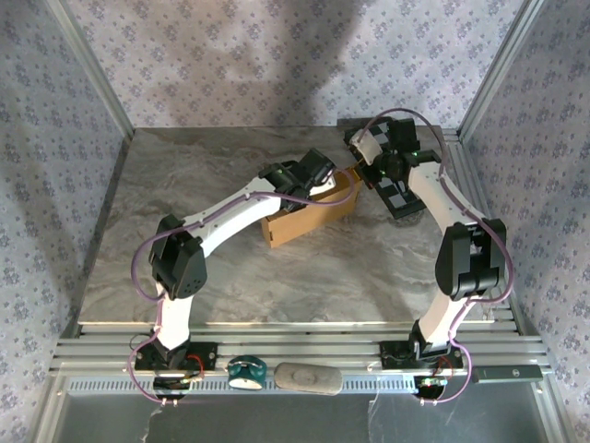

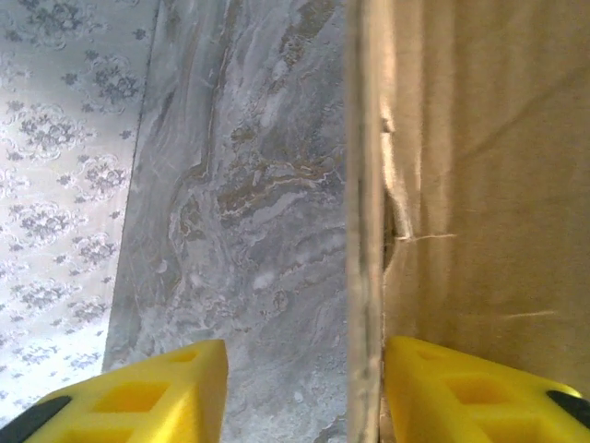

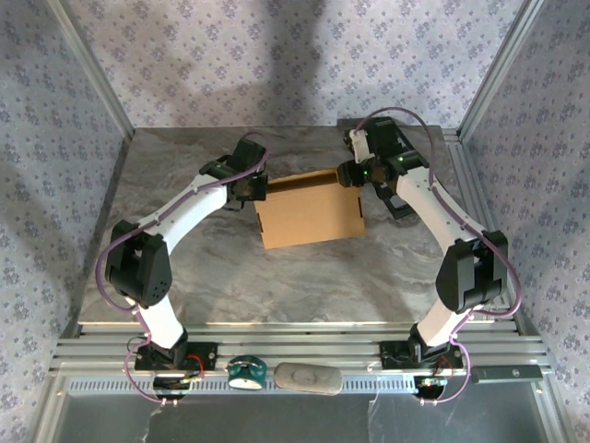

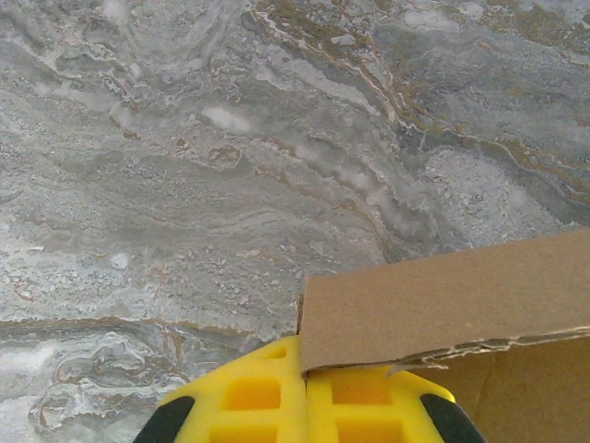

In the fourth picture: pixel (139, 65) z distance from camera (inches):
9.5
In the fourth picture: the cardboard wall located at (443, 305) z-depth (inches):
3.2
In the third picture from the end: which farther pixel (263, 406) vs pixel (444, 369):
pixel (263, 406)
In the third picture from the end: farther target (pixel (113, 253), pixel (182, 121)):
pixel (113, 253)
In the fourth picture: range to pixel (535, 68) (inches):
9.8
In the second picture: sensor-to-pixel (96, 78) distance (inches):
15.1
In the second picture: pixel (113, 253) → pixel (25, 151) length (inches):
7.7
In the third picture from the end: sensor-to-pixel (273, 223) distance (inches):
12.9
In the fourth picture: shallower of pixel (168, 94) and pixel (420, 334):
pixel (420, 334)
